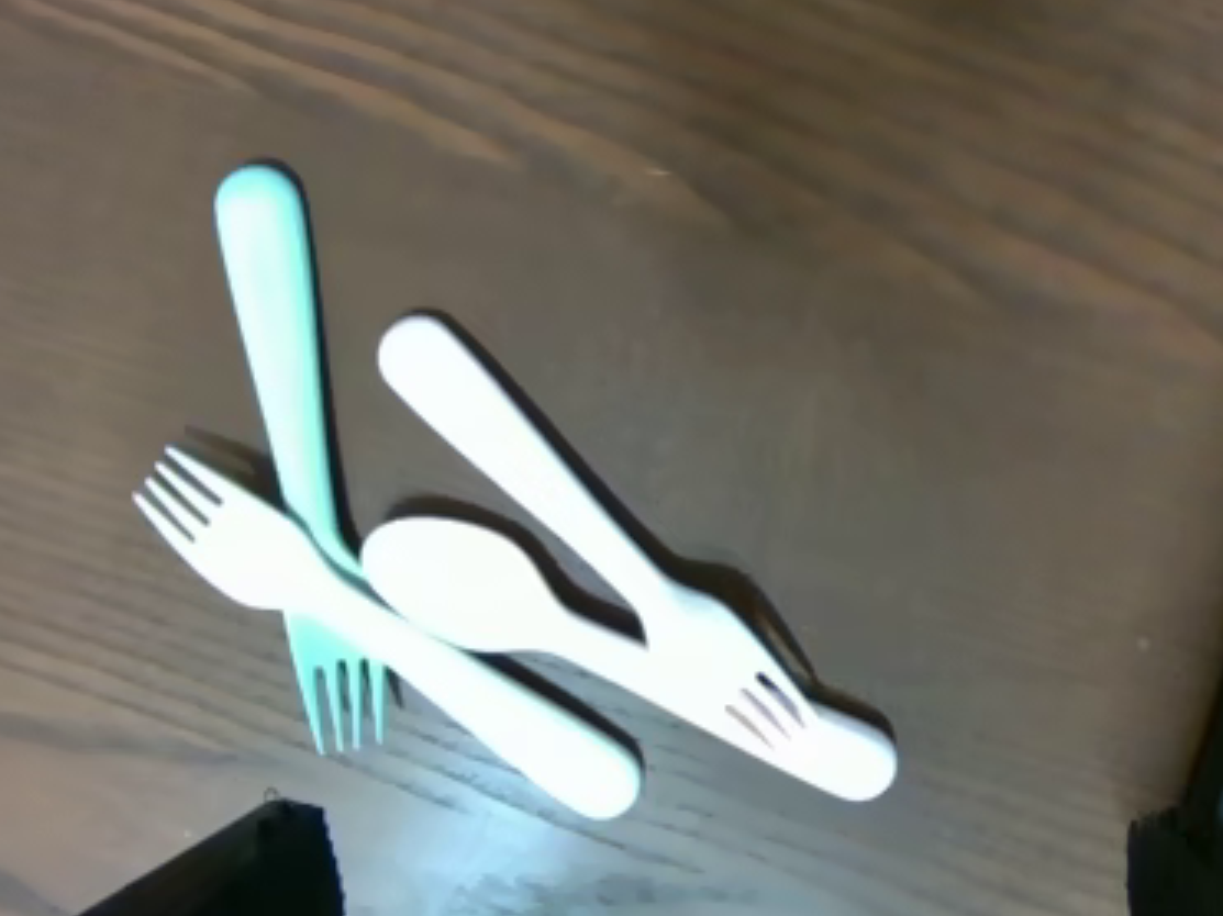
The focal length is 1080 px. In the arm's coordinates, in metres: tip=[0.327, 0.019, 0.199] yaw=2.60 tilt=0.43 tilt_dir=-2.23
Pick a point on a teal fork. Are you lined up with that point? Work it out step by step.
Teal fork: at (262, 219)
Where the gripper would land: (679, 584)
Gap right in the picture ≈ -0.114 m
Gap up in the picture ≈ 0.098 m
Picture right, in the arm's axes = (cos(yaw), sin(yaw)) = (cos(2.60), sin(2.60)) = (-0.857, 0.516)
Picture up, in the arm's axes = (-sin(yaw), cos(yaw)) = (-0.516, -0.857)
Move = gap right * picture right + gap up * picture up = -0.114 * (-0.857, 0.516) + 0.098 * (-0.516, -0.857) = (0.047, -0.143) m
Target = tip + move = (0.327, 0.019) + (0.047, -0.143) = (0.374, -0.124) m
Length of the move = sqrt(0.047^2 + (-0.143)^2) = 0.151 m
Lined up (within 0.02 m)? 0.151 >= 0.02, so no
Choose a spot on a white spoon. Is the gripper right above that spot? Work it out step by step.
White spoon: at (453, 574)
Where the gripper would land: (679, 584)
Gap right in the picture ≈ -0.062 m
Gap up in the picture ≈ 0.002 m
Picture right, in the arm's axes = (cos(yaw), sin(yaw)) = (cos(2.60), sin(2.60)) = (-0.857, 0.516)
Picture up, in the arm's axes = (-sin(yaw), cos(yaw)) = (-0.516, -0.857)
Move = gap right * picture right + gap up * picture up = -0.062 * (-0.857, 0.516) + 0.002 * (-0.516, -0.857) = (0.052, -0.034) m
Target = tip + move = (0.327, 0.019) + (0.052, -0.034) = (0.379, -0.015) m
Length of the move = sqrt(0.052^2 + (-0.034)^2) = 0.062 m
Lined up (within 0.02 m)? 0.062 >= 0.02, so no
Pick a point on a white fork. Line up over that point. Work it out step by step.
White fork: at (238, 542)
Where the gripper would land: (679, 584)
Gap right in the picture ≈ -0.117 m
Gap up in the picture ≈ 0.011 m
Picture right, in the arm's axes = (cos(yaw), sin(yaw)) = (cos(2.60), sin(2.60)) = (-0.857, 0.516)
Picture up, in the arm's axes = (-sin(yaw), cos(yaw)) = (-0.516, -0.857)
Move = gap right * picture right + gap up * picture up = -0.117 * (-0.857, 0.516) + 0.011 * (-0.516, -0.857) = (0.095, -0.070) m
Target = tip + move = (0.327, 0.019) + (0.095, -0.070) = (0.422, -0.051) m
Length of the move = sqrt(0.095^2 + (-0.070)^2) = 0.118 m
Already lined up (within 0.02 m)? 0.118 >= 0.02, so no
